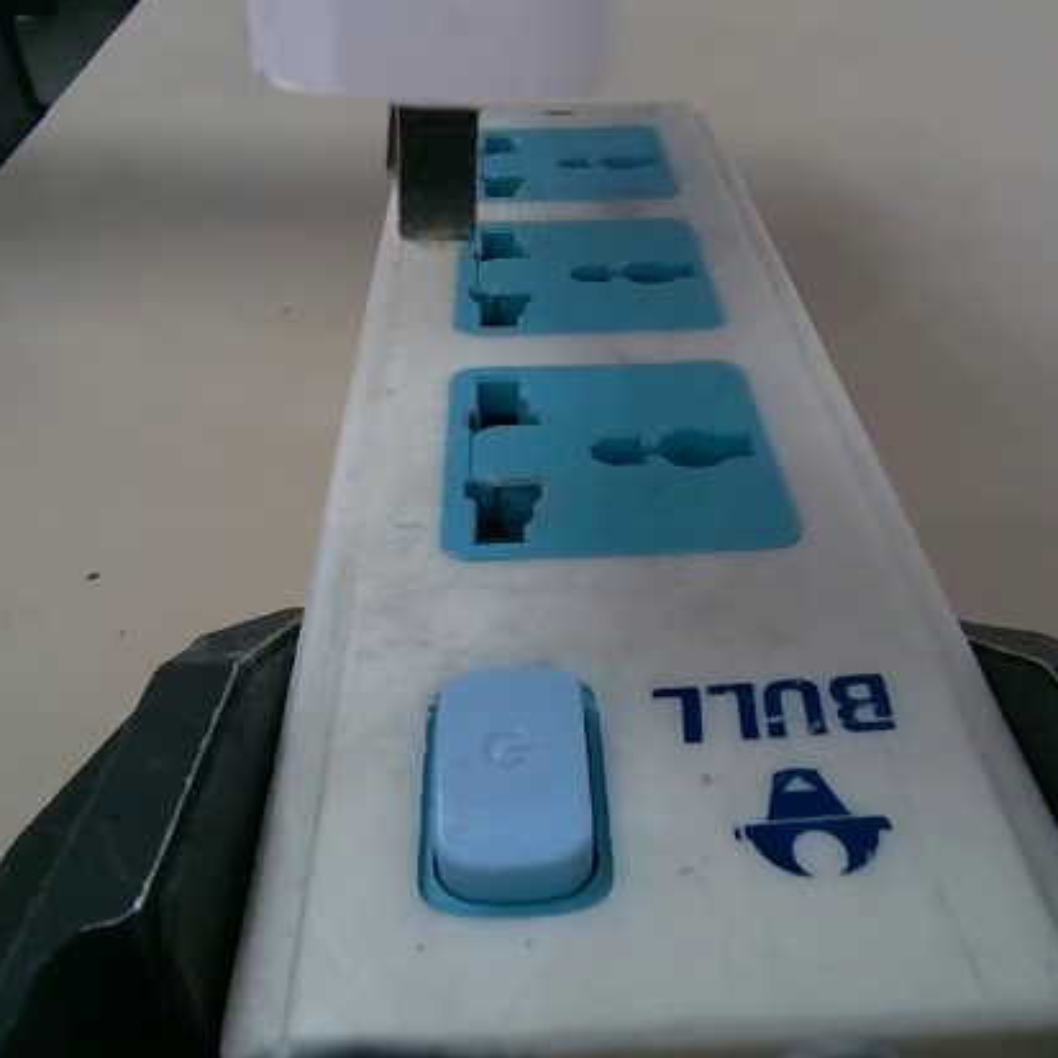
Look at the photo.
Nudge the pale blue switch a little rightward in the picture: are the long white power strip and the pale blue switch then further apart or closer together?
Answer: Closer together.
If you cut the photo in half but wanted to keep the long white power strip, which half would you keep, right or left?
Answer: Right.
